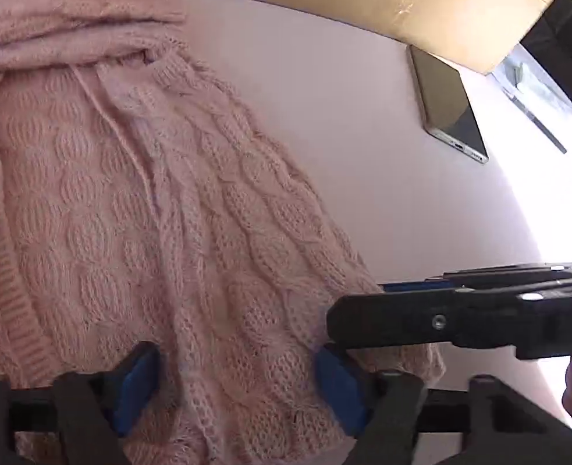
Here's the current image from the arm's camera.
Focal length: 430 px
What's the difference between how far the spot at (462, 125) is and how far the spot at (98, 436) is from the camera, in centimetres? No need to be exact. Answer in a sentence.
Depth difference is 30 cm.

Does the camera see the pale pink table at (351, 113) from a shorter distance than the spot at (399, 7)? Reply YES or NO.
YES

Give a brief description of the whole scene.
A pinkish knitted garment with a cable pattern is spread over a pale surface, partly folded at the top. Black gripper parts with some blue areas reach in along the bottom and from the right. A dark, flat rectangular device lies near the upper right, close to a tan object at the top edge.

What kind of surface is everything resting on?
Everything rests on a smooth, pale surface with a slight pinkish tint.

Checking: how far is the phone at (450, 107) from my camera right now, in centimetres? No need to be exact. Tell me briefly.
38 cm, roughly.

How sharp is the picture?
Somewhat soft and a little blurry.

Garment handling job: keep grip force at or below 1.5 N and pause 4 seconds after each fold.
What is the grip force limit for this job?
1.5 N

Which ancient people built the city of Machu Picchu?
Machu Picchu was built by the Inca.

